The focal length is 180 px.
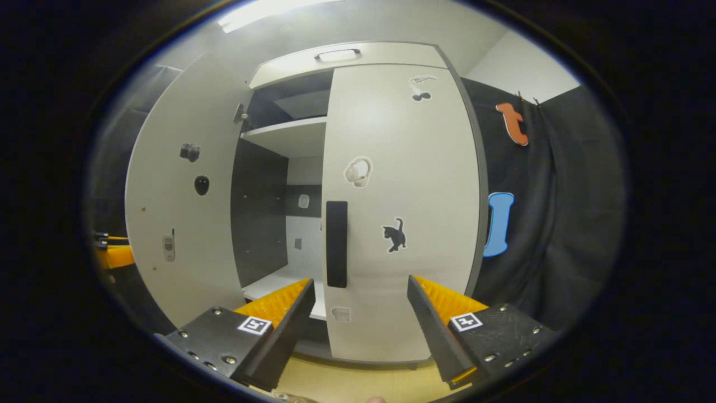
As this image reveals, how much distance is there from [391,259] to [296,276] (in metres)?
0.35

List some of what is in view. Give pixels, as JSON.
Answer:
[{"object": "open door", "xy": [179, 212]}]

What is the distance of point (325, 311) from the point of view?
281 millimetres

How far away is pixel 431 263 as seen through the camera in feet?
0.81

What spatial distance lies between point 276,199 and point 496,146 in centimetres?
85.6

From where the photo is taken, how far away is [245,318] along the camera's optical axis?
6.4 centimetres

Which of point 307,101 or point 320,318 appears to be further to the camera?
point 307,101

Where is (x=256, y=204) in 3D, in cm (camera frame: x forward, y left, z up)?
(41.6, 27.0, 0.6)

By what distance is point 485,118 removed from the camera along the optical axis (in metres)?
0.53

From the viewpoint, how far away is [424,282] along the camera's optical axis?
0.425 feet

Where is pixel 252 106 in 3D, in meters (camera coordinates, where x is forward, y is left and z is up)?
(0.320, 0.266, 0.283)

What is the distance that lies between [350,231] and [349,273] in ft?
0.26

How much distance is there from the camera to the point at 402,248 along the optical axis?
10.09 inches

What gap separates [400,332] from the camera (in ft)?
0.85

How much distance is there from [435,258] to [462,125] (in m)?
0.25

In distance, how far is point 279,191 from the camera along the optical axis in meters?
0.54

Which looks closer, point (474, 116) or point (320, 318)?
point (474, 116)

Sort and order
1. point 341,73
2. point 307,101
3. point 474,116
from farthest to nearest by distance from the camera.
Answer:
point 307,101
point 341,73
point 474,116
